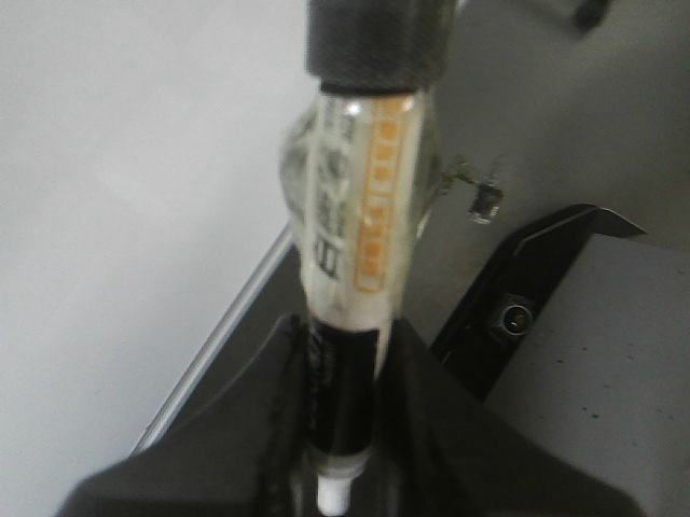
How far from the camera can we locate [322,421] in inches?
4.13

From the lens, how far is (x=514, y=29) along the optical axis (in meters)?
1.05

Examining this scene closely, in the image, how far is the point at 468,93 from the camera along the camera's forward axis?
1.04m

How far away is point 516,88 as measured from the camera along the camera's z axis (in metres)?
1.04

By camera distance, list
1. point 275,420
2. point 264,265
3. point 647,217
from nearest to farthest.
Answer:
1. point 275,420
2. point 264,265
3. point 647,217

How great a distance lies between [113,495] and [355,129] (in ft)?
0.18

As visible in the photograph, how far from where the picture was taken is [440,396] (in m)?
0.09

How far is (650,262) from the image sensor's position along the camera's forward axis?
685mm

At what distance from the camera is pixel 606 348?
0.66m

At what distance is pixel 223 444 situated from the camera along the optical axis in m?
0.07

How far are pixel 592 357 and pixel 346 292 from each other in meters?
0.67

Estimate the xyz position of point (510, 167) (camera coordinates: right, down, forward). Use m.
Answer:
(0.318, -0.130, 1.025)

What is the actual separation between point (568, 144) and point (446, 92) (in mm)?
255

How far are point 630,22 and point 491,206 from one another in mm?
457

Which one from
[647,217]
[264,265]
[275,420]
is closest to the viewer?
[275,420]

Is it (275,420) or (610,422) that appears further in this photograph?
(610,422)

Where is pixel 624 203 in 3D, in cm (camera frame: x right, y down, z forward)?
(52.7, -6.0, 100.7)

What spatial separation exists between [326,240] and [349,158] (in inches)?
0.60

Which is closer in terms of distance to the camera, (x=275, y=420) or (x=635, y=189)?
(x=275, y=420)

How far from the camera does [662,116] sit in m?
1.02

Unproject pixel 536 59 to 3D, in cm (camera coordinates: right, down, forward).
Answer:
(37.3, -34.3, 104.4)

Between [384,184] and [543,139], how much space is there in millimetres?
1034

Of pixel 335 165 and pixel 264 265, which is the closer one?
pixel 335 165
